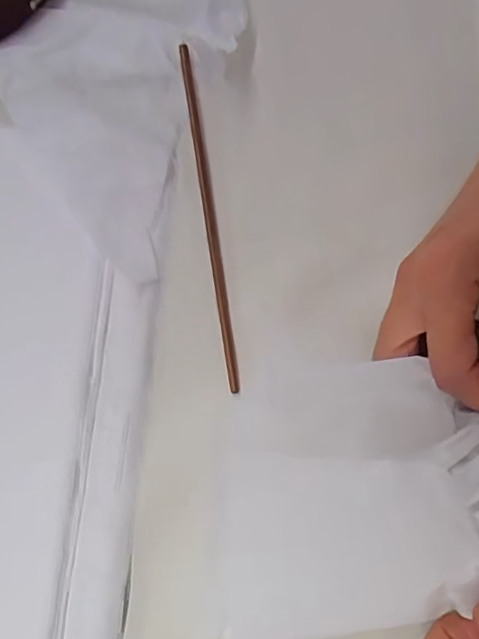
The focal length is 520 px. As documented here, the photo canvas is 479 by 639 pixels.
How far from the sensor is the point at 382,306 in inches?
11.22

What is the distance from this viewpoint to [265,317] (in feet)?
0.979

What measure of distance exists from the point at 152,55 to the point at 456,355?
0.974 feet

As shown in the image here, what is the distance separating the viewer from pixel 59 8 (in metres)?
0.426

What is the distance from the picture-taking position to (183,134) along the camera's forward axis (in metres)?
0.364

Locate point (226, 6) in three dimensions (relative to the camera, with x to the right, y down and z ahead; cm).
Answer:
(-0.7, -20.4, 38.5)

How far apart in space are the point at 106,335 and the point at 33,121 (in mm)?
146

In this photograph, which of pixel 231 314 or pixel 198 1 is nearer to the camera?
pixel 231 314

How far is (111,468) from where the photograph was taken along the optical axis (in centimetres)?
26.6

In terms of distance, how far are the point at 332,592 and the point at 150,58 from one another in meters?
0.355

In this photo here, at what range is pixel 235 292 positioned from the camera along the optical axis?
307 mm

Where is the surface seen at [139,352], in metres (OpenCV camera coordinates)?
(-0.055, 0.021, 0.298)

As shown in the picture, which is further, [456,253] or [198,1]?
[198,1]

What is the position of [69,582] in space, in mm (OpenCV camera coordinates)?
(-81, 127, 239)

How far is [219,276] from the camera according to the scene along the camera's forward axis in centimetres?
31.5

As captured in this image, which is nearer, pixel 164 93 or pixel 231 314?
pixel 231 314

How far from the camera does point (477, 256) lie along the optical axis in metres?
0.210

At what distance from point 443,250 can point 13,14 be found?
36.5cm

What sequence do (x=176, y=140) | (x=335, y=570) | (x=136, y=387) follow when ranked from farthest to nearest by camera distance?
1. (x=176, y=140)
2. (x=136, y=387)
3. (x=335, y=570)

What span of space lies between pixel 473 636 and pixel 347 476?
8.0 cm

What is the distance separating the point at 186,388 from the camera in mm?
291

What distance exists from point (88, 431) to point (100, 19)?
296mm

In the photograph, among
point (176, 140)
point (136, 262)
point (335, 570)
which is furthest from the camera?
point (176, 140)
